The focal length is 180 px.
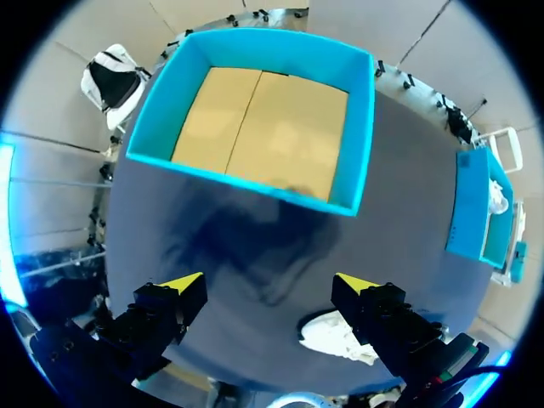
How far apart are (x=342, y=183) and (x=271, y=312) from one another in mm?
311

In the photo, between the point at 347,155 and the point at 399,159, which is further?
the point at 399,159

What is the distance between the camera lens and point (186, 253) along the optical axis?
1.210 ft

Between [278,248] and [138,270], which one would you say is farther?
[138,270]

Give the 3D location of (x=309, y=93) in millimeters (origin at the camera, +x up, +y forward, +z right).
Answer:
(255, 333, 87)

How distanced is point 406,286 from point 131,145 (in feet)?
2.225

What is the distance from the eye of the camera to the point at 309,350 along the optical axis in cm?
35.6

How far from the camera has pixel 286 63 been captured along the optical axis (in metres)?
0.294

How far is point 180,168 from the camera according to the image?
0.721ft

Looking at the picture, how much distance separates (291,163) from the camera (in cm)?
34.3

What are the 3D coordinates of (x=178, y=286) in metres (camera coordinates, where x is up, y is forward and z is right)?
(-0.042, 0.080, -0.049)

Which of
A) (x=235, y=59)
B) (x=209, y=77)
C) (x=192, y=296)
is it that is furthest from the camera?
(x=209, y=77)

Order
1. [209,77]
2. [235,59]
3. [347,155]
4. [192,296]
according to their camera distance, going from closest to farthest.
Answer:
[192,296] < [347,155] < [235,59] < [209,77]

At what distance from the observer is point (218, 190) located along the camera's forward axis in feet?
1.175

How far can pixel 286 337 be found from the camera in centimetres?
35.9

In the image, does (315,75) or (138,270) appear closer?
(315,75)

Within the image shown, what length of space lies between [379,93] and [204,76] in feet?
1.465

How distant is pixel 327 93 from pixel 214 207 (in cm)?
35.6

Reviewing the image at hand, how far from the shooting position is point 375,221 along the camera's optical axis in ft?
1.108

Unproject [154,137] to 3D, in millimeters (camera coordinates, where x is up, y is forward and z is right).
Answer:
(140, 280, -228)

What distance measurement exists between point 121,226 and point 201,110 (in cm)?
38.6

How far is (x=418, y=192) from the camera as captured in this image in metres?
0.327

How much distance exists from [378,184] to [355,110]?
164 millimetres
